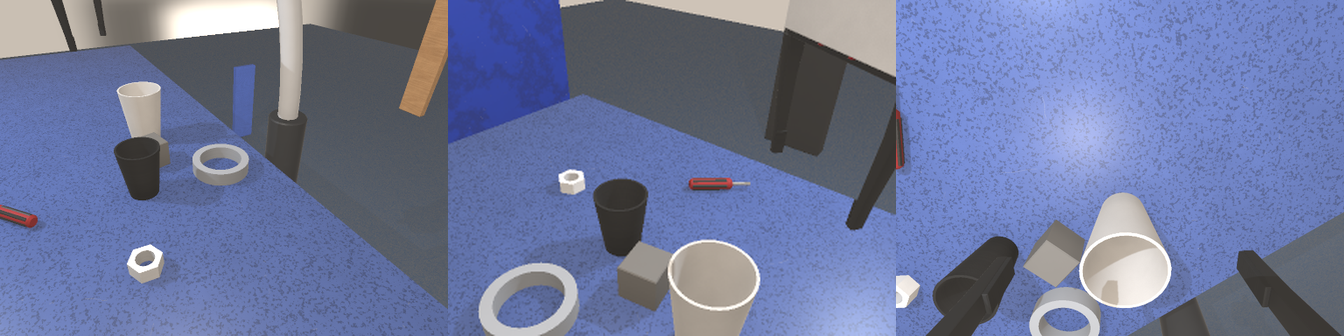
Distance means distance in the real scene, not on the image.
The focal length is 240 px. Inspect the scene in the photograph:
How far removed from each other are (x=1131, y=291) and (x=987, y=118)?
250mm

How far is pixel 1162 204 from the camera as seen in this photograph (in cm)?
32.5

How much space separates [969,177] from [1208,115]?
30.6 cm

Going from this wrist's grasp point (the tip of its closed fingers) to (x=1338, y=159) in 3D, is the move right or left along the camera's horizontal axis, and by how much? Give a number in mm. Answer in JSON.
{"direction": "right", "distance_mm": 273}

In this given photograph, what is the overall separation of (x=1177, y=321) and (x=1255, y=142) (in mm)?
363

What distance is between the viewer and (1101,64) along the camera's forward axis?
0.27m

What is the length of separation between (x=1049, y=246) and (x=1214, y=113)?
0.25 m

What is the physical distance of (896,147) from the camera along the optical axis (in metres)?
0.28

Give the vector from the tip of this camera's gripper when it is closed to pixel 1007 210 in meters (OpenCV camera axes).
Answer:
(-0.152, 0.011, 0.208)

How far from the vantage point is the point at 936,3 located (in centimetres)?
25.1

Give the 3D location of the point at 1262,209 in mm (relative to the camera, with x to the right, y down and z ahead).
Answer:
(192, 56, 329)

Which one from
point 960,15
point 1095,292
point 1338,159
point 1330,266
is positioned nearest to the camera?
point 1095,292

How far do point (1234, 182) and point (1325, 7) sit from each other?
0.21 meters

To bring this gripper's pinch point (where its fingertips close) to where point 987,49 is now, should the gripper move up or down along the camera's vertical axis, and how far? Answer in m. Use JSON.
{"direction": "up", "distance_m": 0.173}

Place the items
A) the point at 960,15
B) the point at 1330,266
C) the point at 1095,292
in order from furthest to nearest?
1. the point at 1330,266
2. the point at 960,15
3. the point at 1095,292

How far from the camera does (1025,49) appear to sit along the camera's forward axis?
265 mm

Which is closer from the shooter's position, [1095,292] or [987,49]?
[1095,292]

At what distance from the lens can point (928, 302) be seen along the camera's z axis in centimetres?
37.1

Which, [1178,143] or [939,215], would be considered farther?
[939,215]

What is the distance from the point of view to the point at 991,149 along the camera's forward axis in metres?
0.30

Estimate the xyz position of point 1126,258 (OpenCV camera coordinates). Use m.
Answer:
(0.008, 0.106, 0.287)

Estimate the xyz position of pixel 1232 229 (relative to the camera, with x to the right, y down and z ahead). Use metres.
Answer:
(0.155, 0.085, 0.338)

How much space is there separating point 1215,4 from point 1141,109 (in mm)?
130

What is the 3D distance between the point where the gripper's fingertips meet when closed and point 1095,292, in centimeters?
13.9

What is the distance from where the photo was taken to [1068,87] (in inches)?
10.93

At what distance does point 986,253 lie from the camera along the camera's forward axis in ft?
0.96
